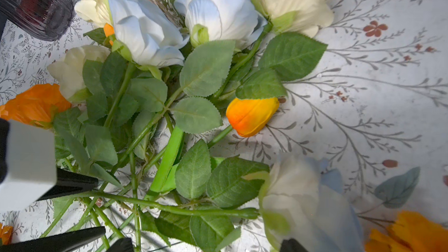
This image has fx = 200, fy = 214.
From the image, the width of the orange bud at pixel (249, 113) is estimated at 0.037 metres.
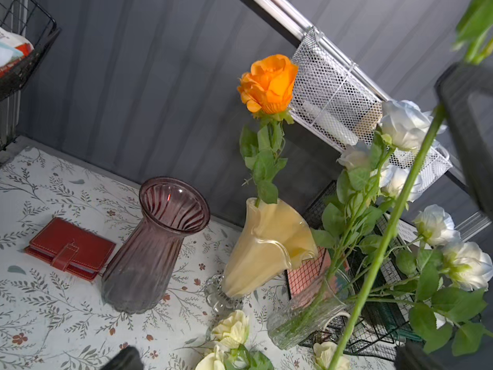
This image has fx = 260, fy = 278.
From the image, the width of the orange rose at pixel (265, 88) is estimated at 0.065 metres.
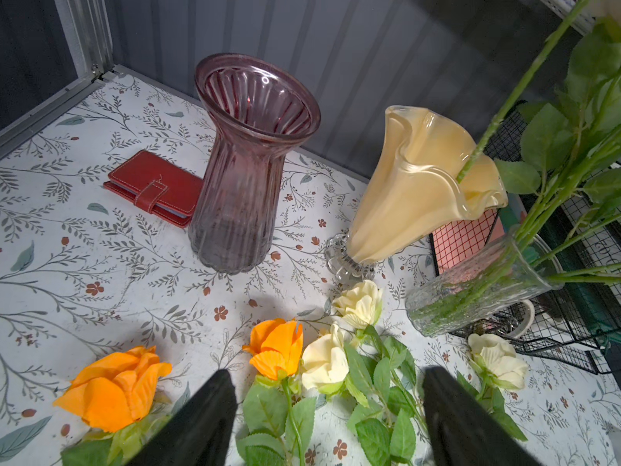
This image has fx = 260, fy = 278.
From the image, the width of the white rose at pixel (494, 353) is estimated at 0.056 metres.
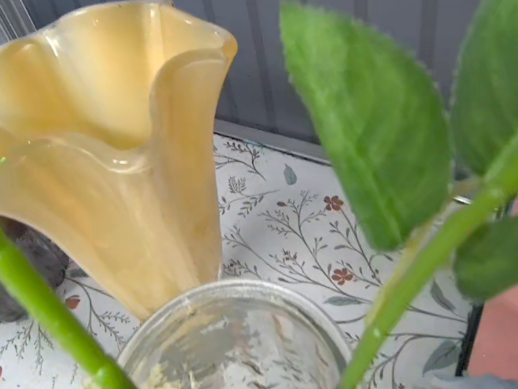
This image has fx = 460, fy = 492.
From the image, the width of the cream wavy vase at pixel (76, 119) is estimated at 0.139 metres.
